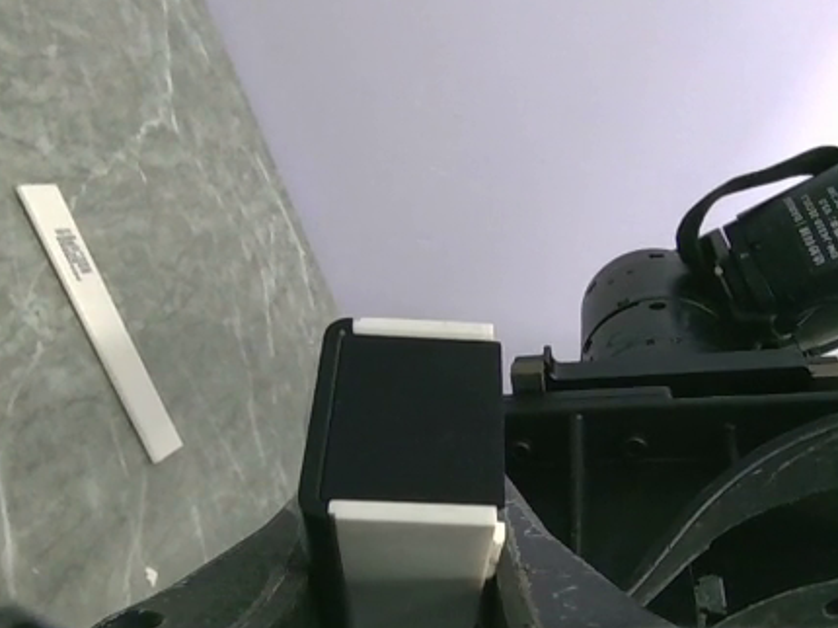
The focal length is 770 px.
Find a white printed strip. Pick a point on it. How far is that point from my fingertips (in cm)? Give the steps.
Where the fingertips would meet: at (421, 483), depth ~ 14.9 cm
White printed strip: at (45, 203), depth ~ 38.2 cm
Forward = object depth - fingertip depth = 38.2 - 14.9 = 23.3 cm
Right of the fingertips ~ -19.9 cm
Down from the fingertips ~ -11.3 cm
Straight-line distance = sqrt(forward**2 + right**2 + down**2) = sqrt(23.3**2 + (-19.9)**2 + (-11.3)**2) = 32.7 cm
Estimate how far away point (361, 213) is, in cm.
77.0
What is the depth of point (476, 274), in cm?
76.7
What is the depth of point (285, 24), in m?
0.74
